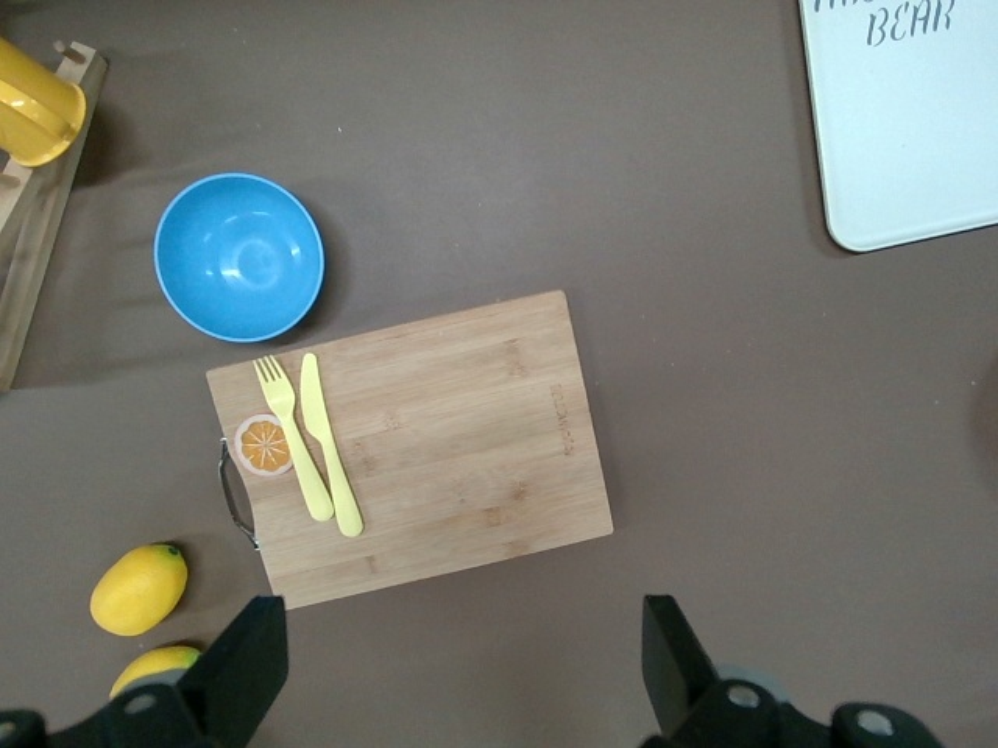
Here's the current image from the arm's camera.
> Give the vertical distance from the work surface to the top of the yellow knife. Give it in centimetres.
1.8 centimeters
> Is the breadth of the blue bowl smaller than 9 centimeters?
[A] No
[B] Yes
A
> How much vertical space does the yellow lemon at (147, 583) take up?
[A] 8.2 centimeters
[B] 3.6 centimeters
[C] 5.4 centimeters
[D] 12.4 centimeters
C
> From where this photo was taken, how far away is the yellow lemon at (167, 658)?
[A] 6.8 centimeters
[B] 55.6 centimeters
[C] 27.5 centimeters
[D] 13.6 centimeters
B
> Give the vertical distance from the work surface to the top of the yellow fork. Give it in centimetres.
2.0 centimeters
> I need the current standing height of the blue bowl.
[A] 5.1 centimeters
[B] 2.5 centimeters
A
